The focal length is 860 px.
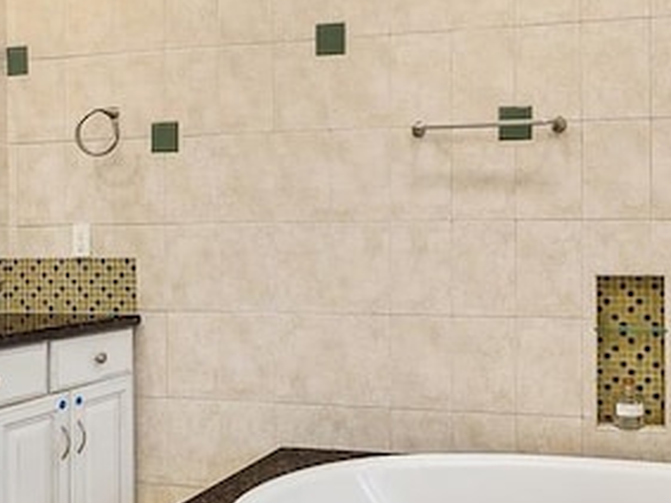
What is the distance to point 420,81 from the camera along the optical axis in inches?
103

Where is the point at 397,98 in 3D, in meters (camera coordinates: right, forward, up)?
(0.20, 2.66, 0.47)

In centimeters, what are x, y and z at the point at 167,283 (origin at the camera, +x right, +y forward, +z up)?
(-54, 299, -11)

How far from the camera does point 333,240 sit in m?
2.75

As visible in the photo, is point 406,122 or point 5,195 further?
point 5,195

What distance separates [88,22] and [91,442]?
140 cm

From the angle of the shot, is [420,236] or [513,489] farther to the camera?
[420,236]

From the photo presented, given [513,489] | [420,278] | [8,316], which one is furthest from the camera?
[8,316]

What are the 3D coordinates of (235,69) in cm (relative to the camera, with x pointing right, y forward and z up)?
(-31, 289, 59)

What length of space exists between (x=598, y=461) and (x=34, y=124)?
223 centimetres

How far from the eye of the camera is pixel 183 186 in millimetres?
2960

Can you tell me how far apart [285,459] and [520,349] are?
2.46ft

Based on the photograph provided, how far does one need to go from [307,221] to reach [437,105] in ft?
1.83

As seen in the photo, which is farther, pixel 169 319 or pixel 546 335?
pixel 169 319

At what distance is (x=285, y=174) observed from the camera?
2813mm

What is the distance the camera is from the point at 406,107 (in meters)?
2.64

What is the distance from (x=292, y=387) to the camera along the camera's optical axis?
2805mm

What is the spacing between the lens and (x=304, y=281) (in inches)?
110

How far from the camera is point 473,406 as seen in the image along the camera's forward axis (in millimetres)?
2569

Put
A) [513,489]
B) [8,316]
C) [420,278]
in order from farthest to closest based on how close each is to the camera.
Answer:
[8,316] > [420,278] > [513,489]

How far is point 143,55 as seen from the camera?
3025 millimetres

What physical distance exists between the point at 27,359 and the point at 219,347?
57cm

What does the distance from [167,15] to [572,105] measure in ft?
4.59
